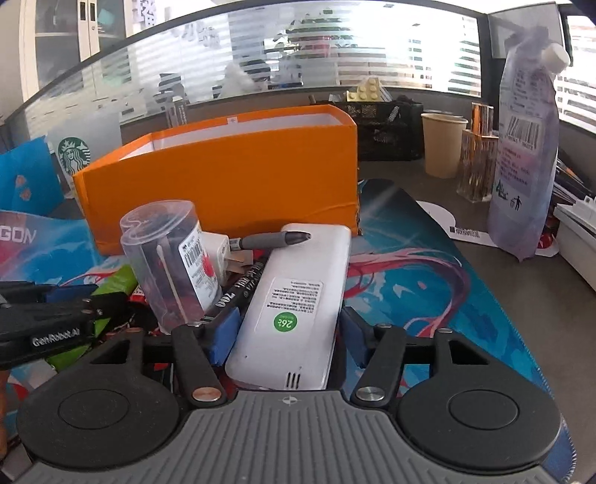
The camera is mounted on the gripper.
the surface at column 114, row 91 depth estimate: 514 mm.
the surface at column 156, row 147 distance to camera: 399 mm.
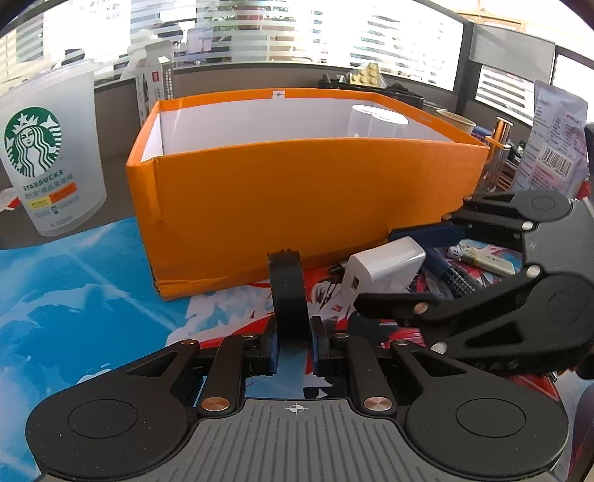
the surface at column 334, row 188 depth estimate: 165 mm.
the surface at column 111, row 91 distance to camera: 331 mm.
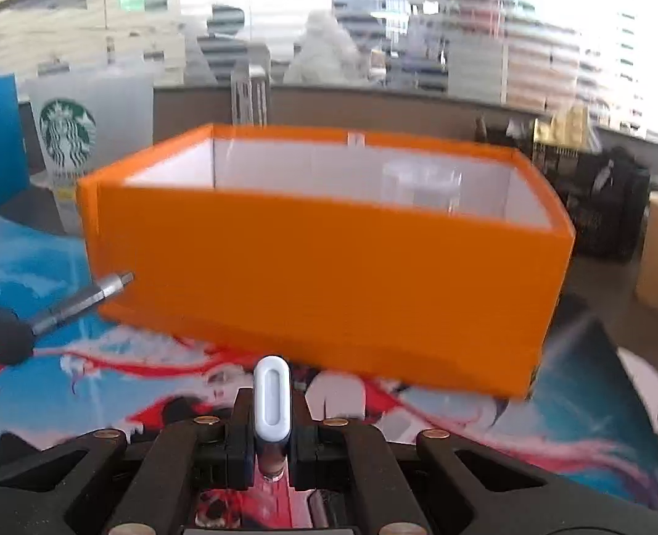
the surface at column 136, row 312 depth estimate: 285 mm.
the surface at column 398, row 77 distance to camera: 539 mm.
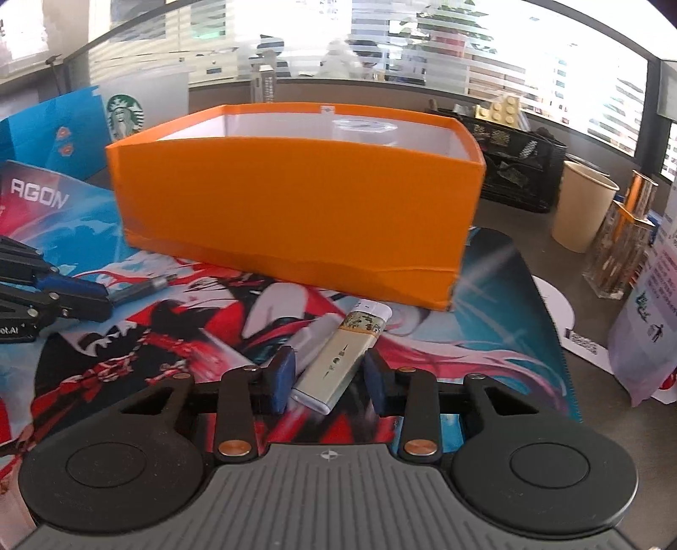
the surface at column 201, row 401 depth estimate: 83 mm.
the surface at column 218, row 254 distance to camera: 233 mm.
